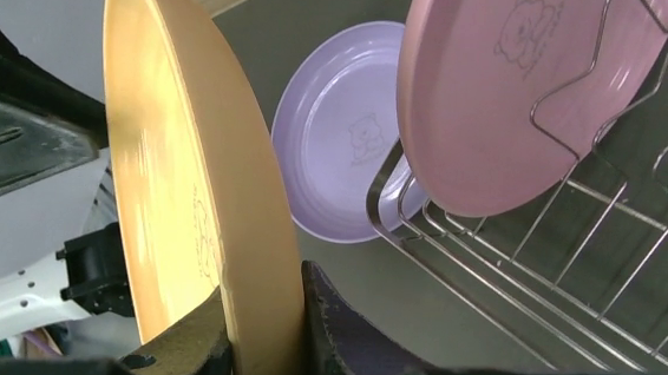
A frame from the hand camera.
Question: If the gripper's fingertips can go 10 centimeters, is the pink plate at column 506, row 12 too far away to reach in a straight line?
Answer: Yes.

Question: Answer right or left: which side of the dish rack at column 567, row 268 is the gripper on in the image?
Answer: Left.

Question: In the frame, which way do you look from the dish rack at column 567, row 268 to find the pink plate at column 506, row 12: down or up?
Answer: Up.

